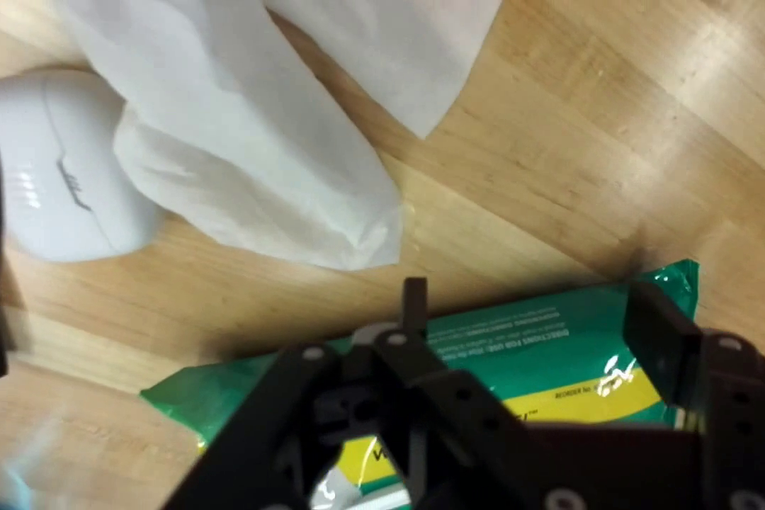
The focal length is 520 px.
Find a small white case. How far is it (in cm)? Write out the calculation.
Position in the image: (68, 171)
Edge pixels: (57, 70), (90, 260)
Size in the image = √((90 - 57)² + (260 - 70)²) = 193 px
Real size ≈ 6.1 cm
Distance from the camera = focal length × real size / size in the image = 520 × 6.1 / 193 = 16.4 cm
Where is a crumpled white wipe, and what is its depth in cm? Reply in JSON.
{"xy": [268, 149], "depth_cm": 16.8}
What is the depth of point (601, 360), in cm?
20.6
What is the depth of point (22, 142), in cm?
15.4
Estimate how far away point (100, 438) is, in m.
0.252
